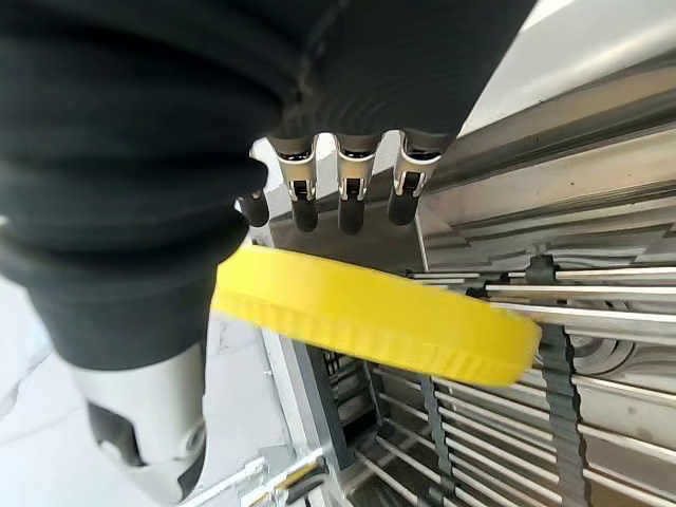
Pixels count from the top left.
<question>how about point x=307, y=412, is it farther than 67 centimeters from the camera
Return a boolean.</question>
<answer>false</answer>
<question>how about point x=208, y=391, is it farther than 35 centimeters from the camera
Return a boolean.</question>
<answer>true</answer>
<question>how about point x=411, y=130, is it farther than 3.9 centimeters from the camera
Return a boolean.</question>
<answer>true</answer>
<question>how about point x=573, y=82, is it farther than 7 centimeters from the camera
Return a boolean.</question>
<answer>true</answer>
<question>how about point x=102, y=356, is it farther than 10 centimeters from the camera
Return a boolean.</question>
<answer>false</answer>
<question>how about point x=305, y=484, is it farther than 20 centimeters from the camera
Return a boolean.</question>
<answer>true</answer>
